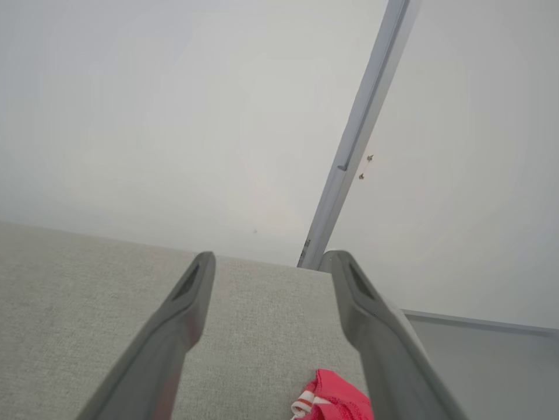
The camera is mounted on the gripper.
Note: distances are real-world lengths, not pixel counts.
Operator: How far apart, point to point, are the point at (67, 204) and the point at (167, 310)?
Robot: Roughly 53.4 centimetres.
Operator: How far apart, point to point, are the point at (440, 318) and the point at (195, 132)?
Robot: Roughly 80.4 centimetres.
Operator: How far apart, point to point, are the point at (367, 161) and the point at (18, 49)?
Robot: Roughly 56.5 centimetres.
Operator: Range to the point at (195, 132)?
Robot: Roughly 45.2 centimetres.
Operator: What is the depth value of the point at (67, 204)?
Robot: Roughly 48.5 centimetres.
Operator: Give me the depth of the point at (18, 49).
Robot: Roughly 37.7 centimetres.
